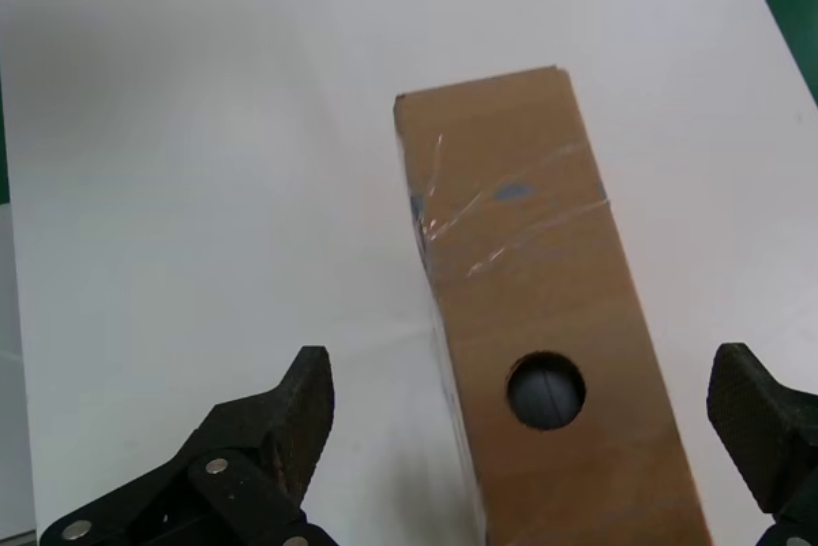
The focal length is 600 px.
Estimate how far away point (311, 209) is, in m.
0.405
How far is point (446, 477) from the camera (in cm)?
36.0
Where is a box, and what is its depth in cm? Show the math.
Position in the image: (596, 528)
Endpoints: (453, 375), (648, 333)
Span in pixels = √((648 − 453)² + (375 − 333)²) = 199 px
Actual span ≈ 5.1 cm
Distance = focal length × actual span / span in pixels = 600 × 5.1 / 199 = 15.4 cm
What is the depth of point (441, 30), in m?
0.433
